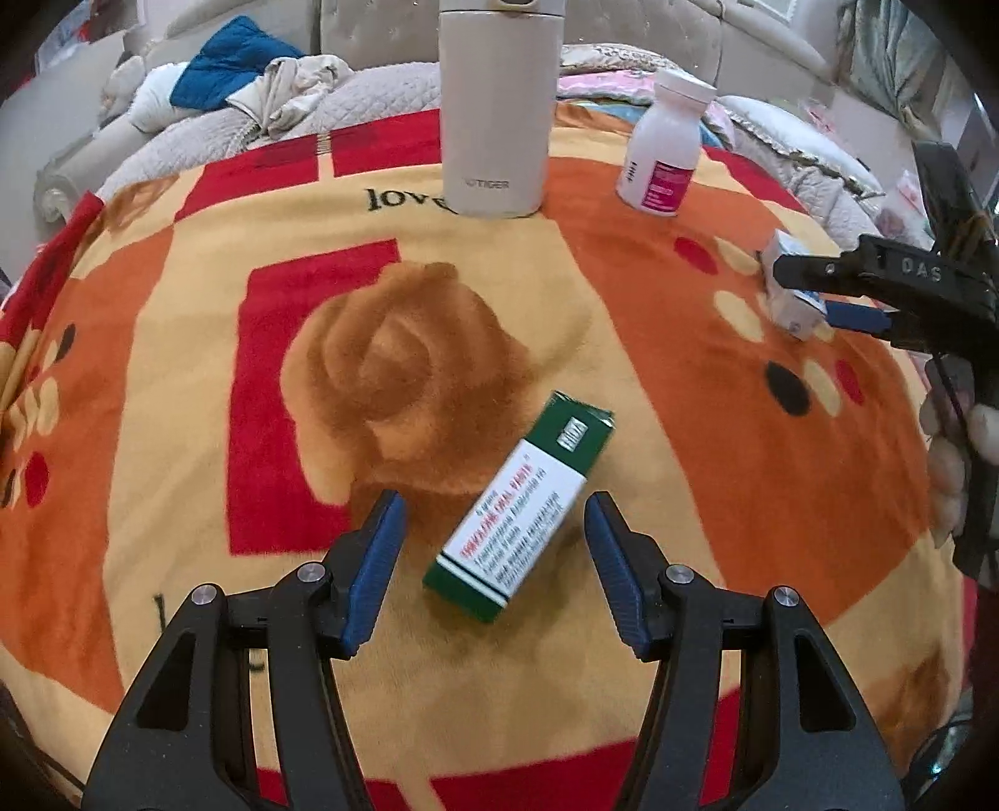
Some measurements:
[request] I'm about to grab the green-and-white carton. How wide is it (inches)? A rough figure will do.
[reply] 1 in.
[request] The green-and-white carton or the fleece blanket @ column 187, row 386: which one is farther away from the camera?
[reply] The fleece blanket.
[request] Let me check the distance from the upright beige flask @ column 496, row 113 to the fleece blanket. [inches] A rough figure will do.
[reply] 8 in.
